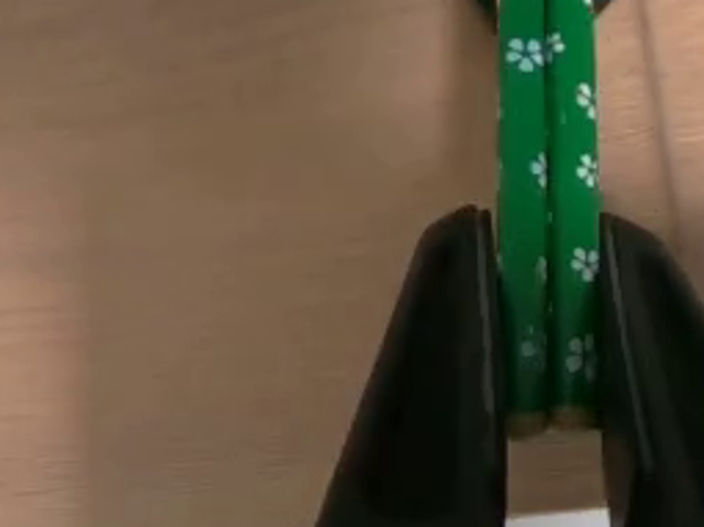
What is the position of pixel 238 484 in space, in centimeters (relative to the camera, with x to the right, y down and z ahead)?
(-1.6, 3.2, 13.3)

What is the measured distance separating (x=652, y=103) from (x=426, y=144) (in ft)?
0.115

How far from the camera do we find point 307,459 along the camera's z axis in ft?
0.432

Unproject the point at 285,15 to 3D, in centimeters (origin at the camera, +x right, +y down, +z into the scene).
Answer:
(-1.0, -3.9, 14.3)

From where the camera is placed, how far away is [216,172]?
14.1cm

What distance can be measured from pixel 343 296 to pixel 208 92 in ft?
0.126

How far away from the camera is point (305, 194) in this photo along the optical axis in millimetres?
138

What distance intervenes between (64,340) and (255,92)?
1.84 inches

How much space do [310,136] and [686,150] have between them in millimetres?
57

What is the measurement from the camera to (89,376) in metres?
0.139

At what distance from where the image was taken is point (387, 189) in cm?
13.6

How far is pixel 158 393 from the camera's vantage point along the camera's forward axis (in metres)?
0.137

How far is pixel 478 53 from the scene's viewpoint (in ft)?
0.451

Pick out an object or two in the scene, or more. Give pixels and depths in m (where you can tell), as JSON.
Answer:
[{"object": "chopsticks", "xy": [545, 20]}, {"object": "tabletop", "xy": [147, 186], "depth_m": 0.142}]

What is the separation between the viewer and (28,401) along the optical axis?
0.458ft
